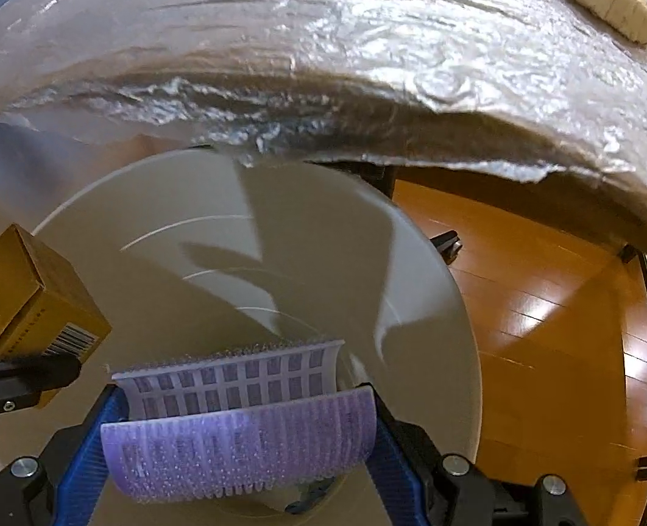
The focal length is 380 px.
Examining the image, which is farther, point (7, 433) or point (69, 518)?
point (7, 433)

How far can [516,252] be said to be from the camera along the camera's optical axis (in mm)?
1070

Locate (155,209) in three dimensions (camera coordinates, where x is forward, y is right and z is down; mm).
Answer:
(196, -94, -32)

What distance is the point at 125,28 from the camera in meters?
0.091

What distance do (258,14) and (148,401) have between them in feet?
0.398

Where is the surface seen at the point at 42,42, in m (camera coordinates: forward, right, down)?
(0.102, -0.107, -0.097)

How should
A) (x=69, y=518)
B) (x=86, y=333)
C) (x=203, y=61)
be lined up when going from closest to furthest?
(x=69, y=518), (x=203, y=61), (x=86, y=333)

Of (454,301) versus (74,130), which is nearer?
(74,130)

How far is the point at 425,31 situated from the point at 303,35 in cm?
3.0

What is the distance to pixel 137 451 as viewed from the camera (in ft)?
0.255

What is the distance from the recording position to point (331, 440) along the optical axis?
0.089 metres

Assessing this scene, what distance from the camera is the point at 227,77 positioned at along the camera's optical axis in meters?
0.072

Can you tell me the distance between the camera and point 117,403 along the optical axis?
0.309 feet

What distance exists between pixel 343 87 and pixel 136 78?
0.166ft

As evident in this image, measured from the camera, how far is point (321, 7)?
8.5cm

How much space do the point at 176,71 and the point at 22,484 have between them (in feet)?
0.326

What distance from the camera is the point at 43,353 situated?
96mm
